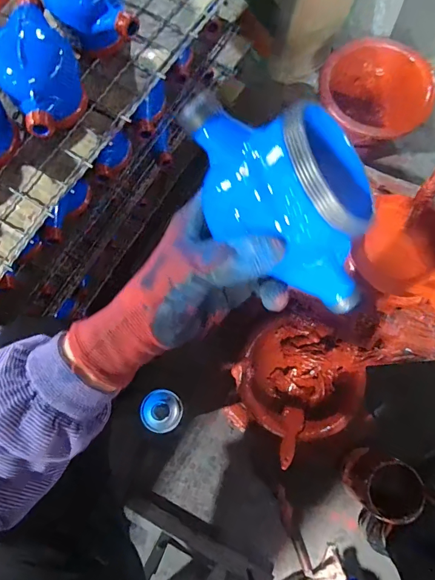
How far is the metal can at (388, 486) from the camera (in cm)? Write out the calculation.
Edges: (344, 465), (423, 508)
Real size: about 15.4 cm
Size in pixels = sqrt((423 - 344)^2 + (508 - 465)^2) = 90 px
Focal length: about 390 px
Depth = focal length * real size / size in pixels = 390 * 15.4 / 90 = 66.7 cm
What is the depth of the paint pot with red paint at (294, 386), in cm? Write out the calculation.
Edges: (240, 381), (366, 381)
Real size: about 23.4 cm
Size in pixels = 366 - 240 = 126 px
Depth = focal length * real size / size in pixels = 390 * 23.4 / 126 = 72.4 cm
